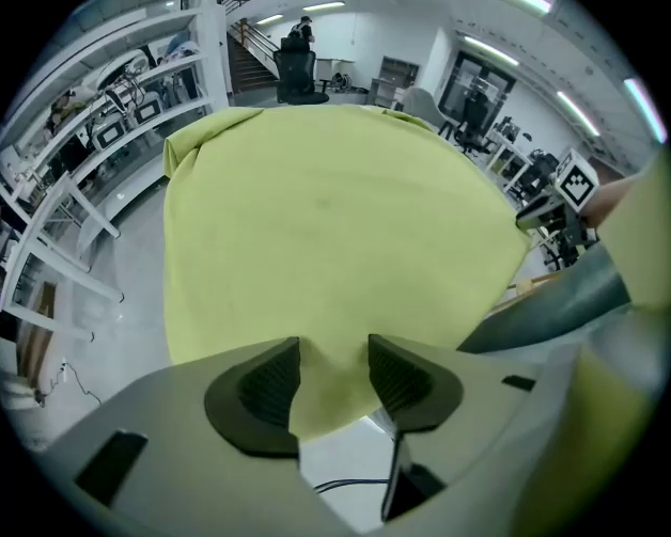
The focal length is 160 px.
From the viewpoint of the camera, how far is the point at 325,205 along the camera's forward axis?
6.69 inches

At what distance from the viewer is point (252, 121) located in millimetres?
263

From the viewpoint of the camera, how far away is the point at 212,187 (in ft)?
0.53

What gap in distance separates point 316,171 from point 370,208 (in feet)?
0.30

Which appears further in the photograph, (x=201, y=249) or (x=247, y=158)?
(x=247, y=158)

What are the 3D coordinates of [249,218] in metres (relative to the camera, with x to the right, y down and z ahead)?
(-0.088, -0.051, 0.149)

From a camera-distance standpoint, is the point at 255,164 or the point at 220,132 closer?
the point at 255,164

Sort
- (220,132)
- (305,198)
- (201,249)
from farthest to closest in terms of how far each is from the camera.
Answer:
(220,132)
(305,198)
(201,249)

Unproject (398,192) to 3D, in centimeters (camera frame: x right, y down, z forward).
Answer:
(8.6, -10.3, 19.8)

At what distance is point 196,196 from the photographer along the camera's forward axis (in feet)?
0.50

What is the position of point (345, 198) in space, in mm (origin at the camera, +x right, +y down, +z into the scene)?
(12, -83, 179)

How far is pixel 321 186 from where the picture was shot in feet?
0.60

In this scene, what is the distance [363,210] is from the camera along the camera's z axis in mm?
175

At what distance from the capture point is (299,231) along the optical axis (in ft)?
0.50

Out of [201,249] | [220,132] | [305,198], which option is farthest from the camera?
[220,132]

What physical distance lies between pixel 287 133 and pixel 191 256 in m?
0.27

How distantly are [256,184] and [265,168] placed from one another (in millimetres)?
36

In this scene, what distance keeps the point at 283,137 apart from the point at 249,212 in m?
0.19

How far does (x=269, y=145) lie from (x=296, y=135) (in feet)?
0.19

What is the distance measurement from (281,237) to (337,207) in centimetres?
7.0

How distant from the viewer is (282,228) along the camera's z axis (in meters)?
0.15

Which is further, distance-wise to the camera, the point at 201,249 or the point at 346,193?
the point at 346,193

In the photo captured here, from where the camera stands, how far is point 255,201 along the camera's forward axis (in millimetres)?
159
